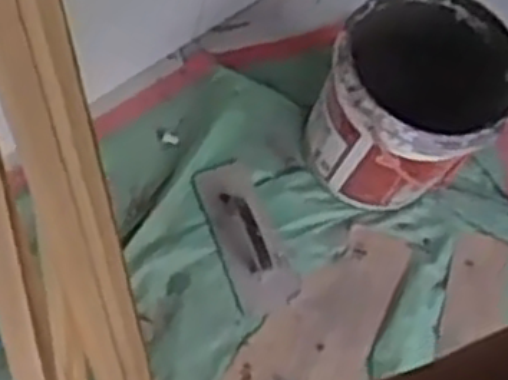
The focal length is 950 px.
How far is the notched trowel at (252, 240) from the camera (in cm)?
180.2
